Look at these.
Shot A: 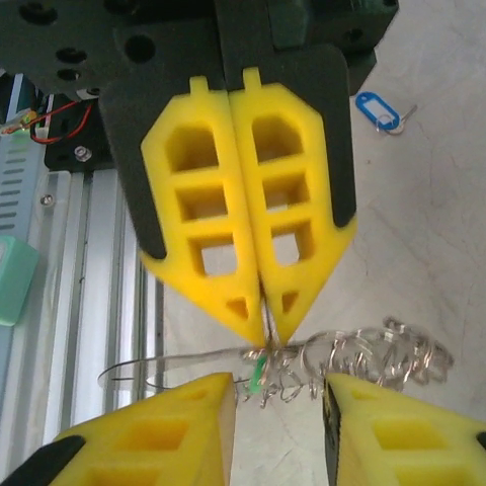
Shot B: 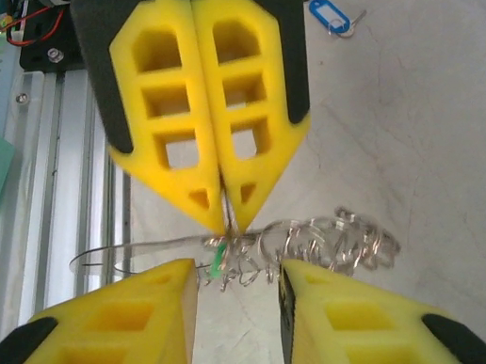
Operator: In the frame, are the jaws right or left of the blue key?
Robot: left
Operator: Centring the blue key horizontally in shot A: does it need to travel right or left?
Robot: left
